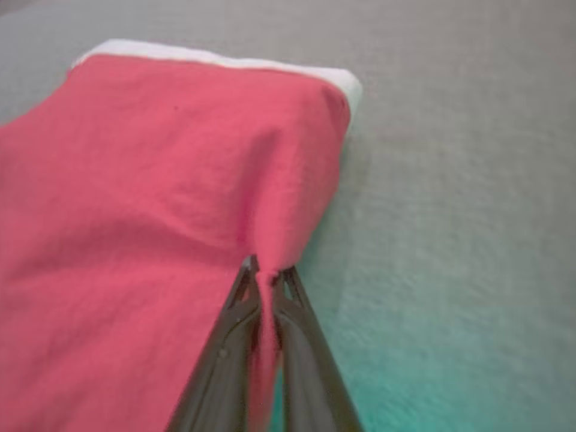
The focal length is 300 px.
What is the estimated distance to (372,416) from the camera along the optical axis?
0.099m

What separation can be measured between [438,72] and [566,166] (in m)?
0.079

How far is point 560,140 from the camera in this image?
142 millimetres

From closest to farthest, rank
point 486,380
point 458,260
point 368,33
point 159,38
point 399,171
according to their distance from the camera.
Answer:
point 486,380
point 458,260
point 399,171
point 368,33
point 159,38

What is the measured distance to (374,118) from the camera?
16.2cm

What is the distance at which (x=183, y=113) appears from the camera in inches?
5.07

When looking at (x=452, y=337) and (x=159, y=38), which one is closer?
(x=452, y=337)

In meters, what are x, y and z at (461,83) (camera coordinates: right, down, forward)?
(0.091, -0.070, 0.168)

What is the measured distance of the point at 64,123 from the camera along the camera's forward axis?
137mm

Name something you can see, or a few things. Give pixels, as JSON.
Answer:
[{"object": "red cloth", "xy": [268, 267]}]

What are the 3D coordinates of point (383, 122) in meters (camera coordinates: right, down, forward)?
(0.048, -0.047, 0.159)

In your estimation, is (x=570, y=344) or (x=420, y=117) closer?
(x=570, y=344)

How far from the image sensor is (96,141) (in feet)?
0.428

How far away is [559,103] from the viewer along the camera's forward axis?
153 mm

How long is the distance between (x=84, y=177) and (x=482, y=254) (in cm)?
16.7

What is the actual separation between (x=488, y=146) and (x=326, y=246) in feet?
0.292

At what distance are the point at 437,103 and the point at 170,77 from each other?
0.439 ft

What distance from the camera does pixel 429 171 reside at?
14.1 cm
